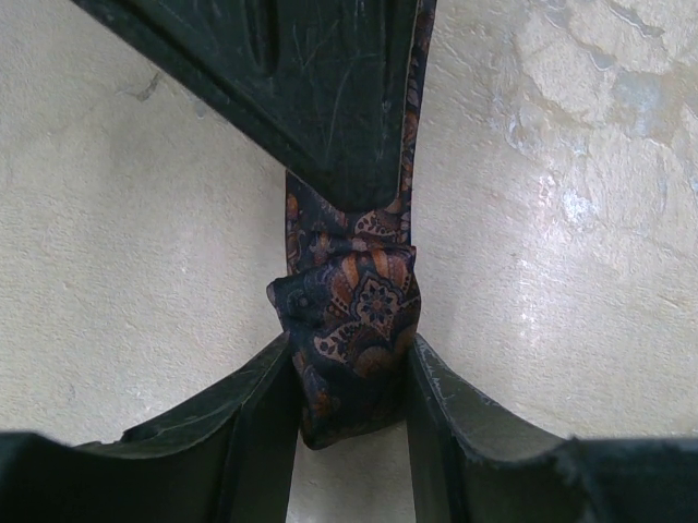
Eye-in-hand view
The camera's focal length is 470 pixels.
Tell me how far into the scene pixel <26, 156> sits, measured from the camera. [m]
0.164 m.
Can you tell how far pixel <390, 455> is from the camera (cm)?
15.1 cm.
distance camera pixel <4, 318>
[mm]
159 mm.
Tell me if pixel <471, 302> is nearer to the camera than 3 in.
No.
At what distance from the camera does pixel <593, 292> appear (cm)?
15.3 cm.
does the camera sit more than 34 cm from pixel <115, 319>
No.
